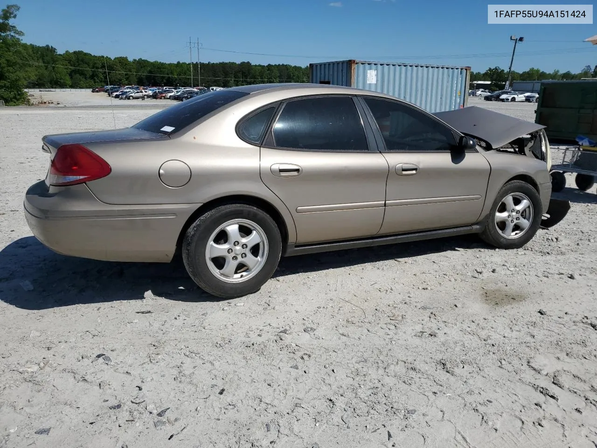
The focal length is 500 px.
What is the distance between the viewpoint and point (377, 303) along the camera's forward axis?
13.2ft

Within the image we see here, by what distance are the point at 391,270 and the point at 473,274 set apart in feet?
2.48

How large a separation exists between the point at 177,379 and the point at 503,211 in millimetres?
3850

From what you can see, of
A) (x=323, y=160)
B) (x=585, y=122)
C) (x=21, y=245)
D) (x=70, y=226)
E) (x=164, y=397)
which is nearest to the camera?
(x=164, y=397)

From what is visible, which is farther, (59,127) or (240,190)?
(59,127)

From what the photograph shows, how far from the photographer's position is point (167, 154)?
3.59m

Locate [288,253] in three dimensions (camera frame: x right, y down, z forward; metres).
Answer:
(-0.09, 0.24, 4.20)

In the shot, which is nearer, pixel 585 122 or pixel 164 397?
pixel 164 397

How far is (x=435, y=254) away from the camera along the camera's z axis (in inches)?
207

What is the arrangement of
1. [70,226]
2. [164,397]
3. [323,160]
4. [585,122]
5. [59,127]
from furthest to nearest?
[59,127] → [585,122] → [323,160] → [70,226] → [164,397]

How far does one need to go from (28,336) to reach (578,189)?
9.14 meters

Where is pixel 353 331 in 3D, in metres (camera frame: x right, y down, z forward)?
(0.39, 0.76, 3.55)

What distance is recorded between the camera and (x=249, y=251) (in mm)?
3957

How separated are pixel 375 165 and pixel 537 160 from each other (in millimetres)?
2227

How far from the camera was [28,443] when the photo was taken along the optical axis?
2381 millimetres

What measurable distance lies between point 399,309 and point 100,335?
2.19 metres

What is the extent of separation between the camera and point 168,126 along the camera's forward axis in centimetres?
402

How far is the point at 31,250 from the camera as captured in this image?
194 inches

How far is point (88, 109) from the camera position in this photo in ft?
121

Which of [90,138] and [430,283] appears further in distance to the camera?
[430,283]

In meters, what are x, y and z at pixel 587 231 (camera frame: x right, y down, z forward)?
(3.59, 0.09, 6.23)

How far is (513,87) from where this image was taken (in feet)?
262

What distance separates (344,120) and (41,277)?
2937 millimetres
